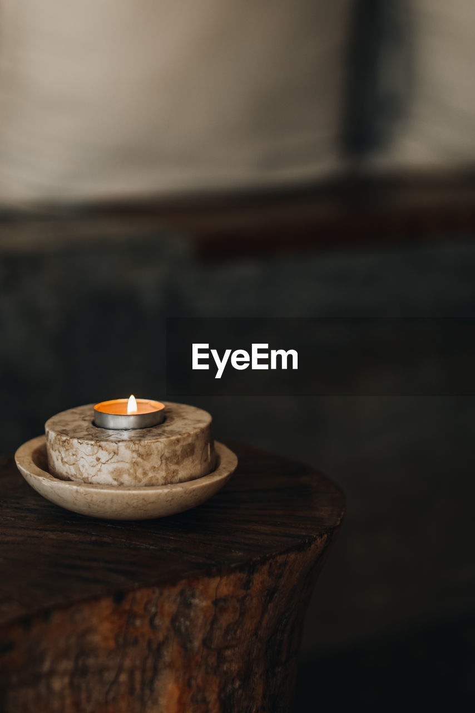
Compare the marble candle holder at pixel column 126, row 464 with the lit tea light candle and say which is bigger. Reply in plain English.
In reality, between the marble candle holder at pixel column 126, row 464 and the lit tea light candle, the bigger object is the marble candle holder.
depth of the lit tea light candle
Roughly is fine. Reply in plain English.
The camera's distance to the lit tea light candle comes out to 0.53 m.
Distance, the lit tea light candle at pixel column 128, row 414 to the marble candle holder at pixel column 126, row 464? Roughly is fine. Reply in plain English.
The lit tea light candle at pixel column 128, row 414 and the marble candle holder at pixel column 126, row 464 sit about 0.04 m from each other.
